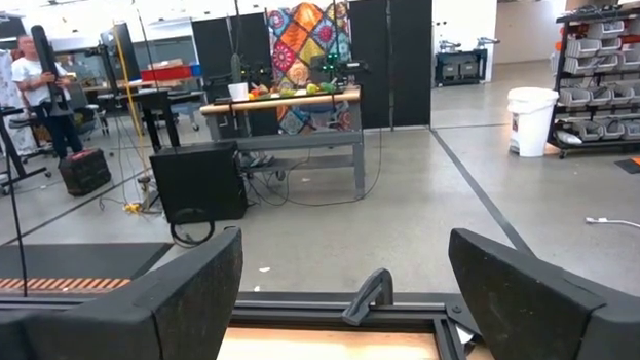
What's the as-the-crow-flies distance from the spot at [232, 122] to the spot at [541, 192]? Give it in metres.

2.57 m.

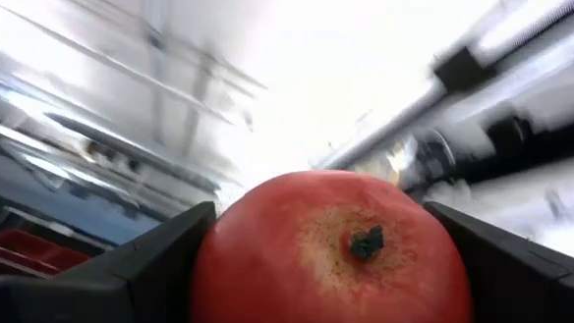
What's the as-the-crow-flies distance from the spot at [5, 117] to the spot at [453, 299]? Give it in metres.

6.39 m.

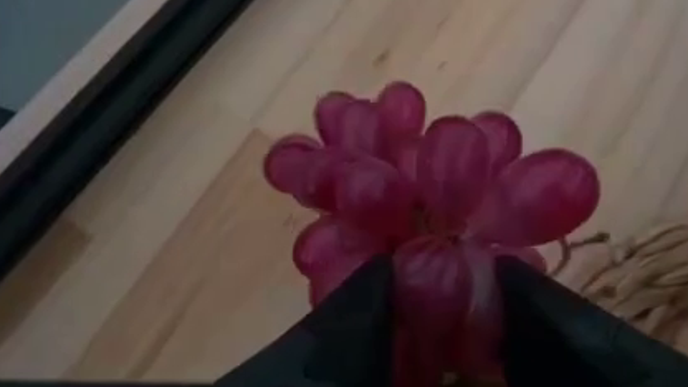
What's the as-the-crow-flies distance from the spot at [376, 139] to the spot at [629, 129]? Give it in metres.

0.20 m.

